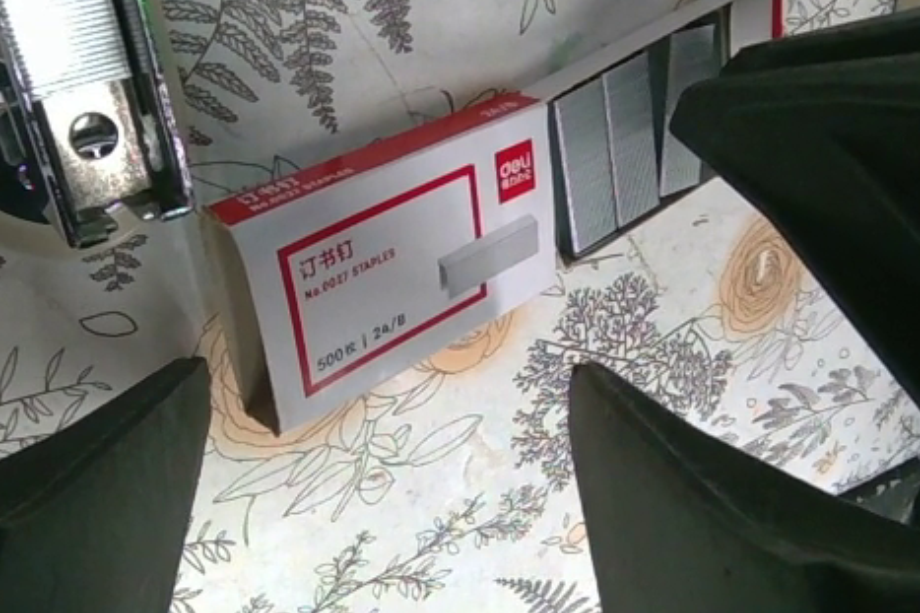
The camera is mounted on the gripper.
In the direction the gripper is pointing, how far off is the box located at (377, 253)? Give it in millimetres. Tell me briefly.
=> 9 mm.
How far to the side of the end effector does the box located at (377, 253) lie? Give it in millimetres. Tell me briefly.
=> 2 mm to the left, more or less.
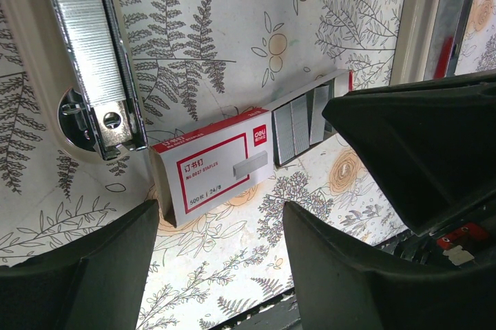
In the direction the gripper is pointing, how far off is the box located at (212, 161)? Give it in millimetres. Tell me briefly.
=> 9 mm.
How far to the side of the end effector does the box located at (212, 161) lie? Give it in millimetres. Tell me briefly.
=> 4 mm to the left, more or less.
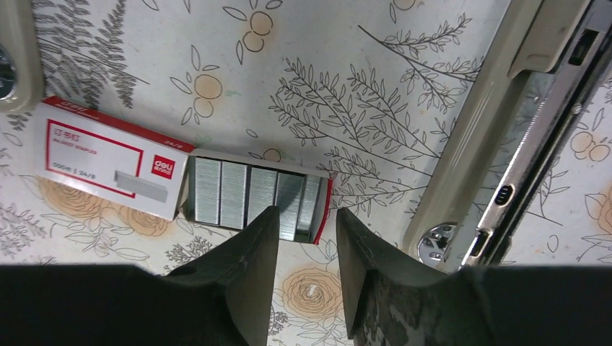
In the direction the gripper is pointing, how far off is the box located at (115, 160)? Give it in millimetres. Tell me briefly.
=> 16 mm.
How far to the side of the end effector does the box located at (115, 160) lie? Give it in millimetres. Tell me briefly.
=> 89 mm to the left, more or less.
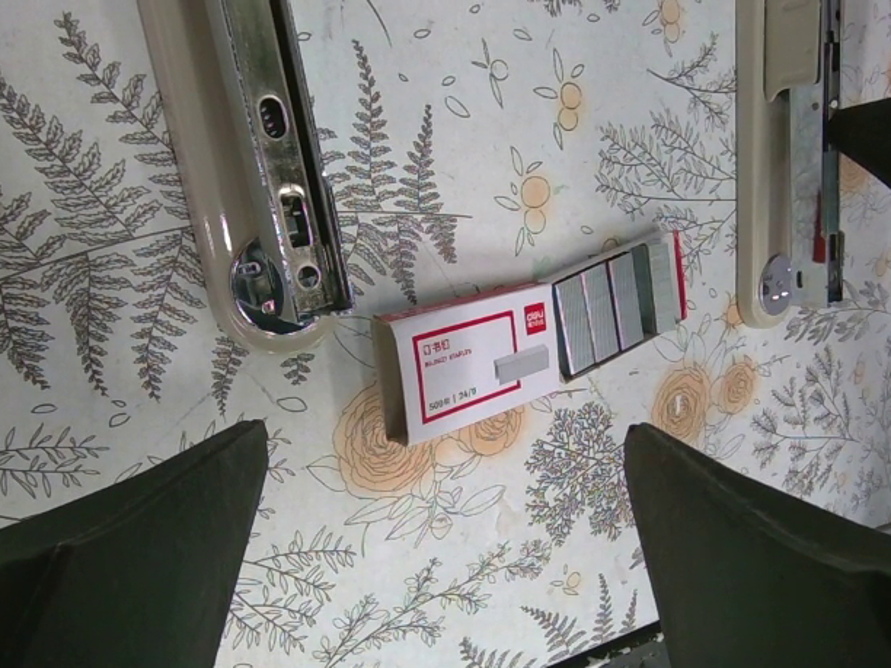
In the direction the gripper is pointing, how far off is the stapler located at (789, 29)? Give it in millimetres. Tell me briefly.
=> 178 mm.
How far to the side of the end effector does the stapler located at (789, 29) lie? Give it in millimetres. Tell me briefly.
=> 136 mm to the right, more or less.
